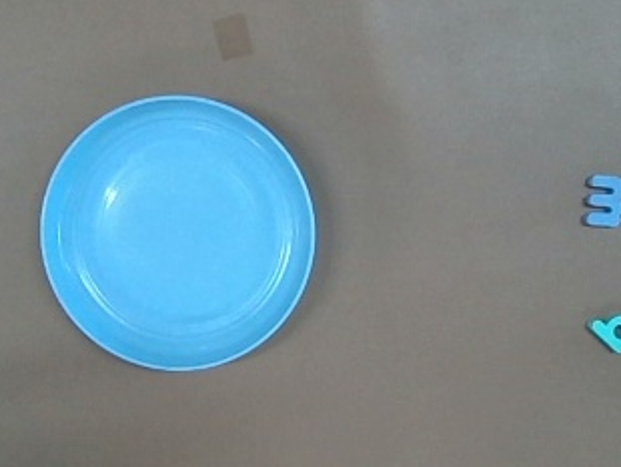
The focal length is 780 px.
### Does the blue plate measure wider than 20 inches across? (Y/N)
N.

